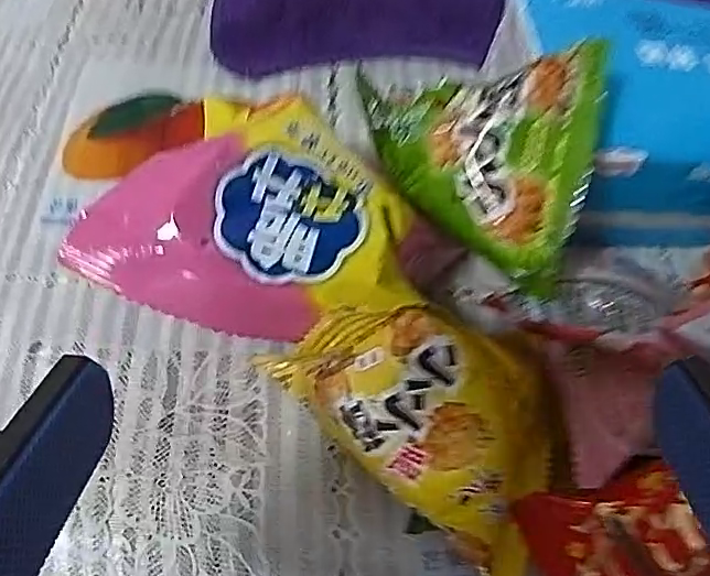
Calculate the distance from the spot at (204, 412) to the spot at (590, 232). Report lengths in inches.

Close to 5.3 in.

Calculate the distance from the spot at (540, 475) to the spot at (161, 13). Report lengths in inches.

Close to 9.7 in.

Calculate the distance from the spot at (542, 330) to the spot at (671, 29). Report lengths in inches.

Close to 4.9 in.

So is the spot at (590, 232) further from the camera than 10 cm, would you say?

Yes

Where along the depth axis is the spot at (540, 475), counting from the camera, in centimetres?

The depth is 17.9 cm.

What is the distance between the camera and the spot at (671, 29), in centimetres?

Roughly 21.0 cm.

